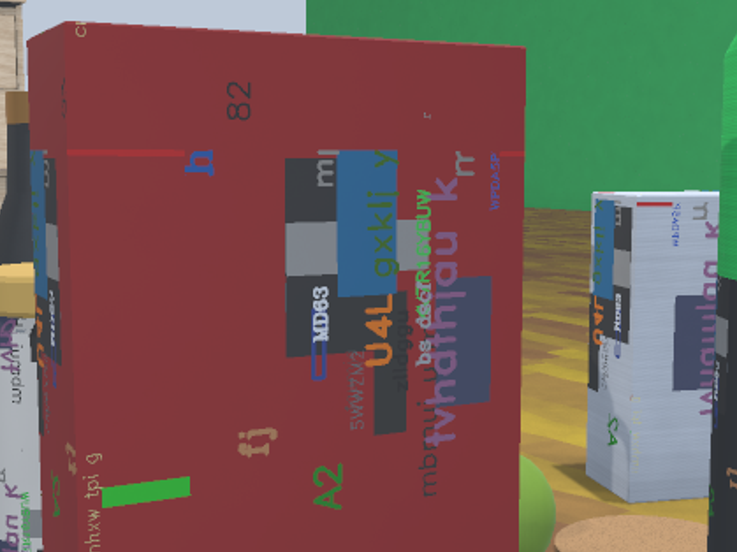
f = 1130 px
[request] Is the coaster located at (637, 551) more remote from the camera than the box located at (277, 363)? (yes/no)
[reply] yes
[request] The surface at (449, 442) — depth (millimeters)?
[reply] The surface at (449, 442) sits about 398 mm away.
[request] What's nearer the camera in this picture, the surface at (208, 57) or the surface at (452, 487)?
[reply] The surface at (208, 57), it seems.
